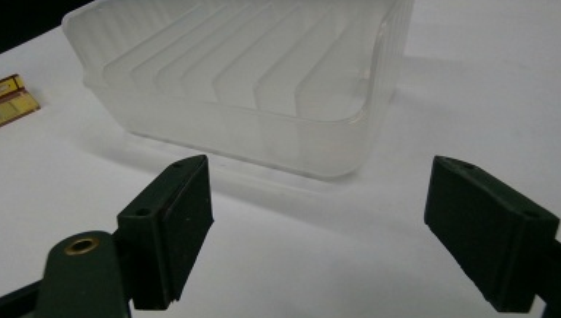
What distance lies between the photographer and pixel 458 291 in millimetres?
141

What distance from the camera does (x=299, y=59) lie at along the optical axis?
0.692 ft

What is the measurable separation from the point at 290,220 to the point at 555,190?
5.83 inches

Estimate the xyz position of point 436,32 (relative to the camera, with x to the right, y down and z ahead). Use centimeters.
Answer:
(16.0, -12.9, 31.9)

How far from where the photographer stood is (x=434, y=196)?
0.097 meters

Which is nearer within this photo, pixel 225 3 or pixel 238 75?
pixel 238 75

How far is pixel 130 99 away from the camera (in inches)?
9.03

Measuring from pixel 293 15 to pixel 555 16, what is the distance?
26.8cm

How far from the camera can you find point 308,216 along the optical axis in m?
0.184

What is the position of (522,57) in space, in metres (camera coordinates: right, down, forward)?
(0.207, -0.087, 0.263)

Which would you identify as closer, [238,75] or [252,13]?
[238,75]

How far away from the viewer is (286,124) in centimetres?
17.3

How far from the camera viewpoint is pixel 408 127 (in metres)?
0.224

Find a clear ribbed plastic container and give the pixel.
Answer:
[245,69]

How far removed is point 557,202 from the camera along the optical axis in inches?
6.43

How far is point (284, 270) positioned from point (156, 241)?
4.24 inches

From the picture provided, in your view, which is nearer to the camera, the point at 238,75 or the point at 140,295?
the point at 140,295

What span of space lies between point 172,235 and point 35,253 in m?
0.184
